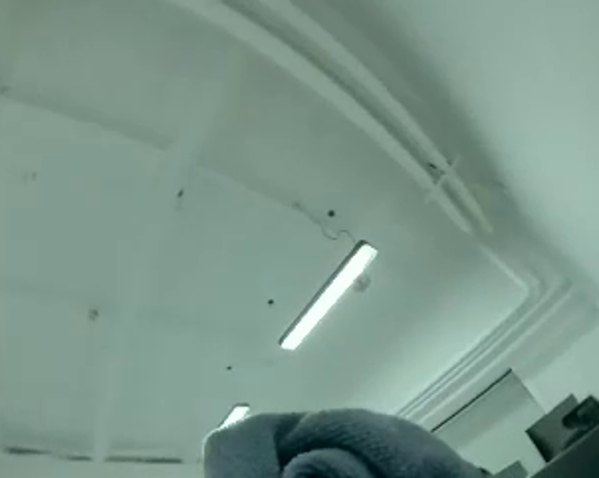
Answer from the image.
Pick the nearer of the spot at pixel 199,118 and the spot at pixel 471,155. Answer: the spot at pixel 199,118
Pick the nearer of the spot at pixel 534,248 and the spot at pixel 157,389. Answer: the spot at pixel 534,248
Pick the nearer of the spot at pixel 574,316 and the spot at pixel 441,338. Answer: the spot at pixel 574,316
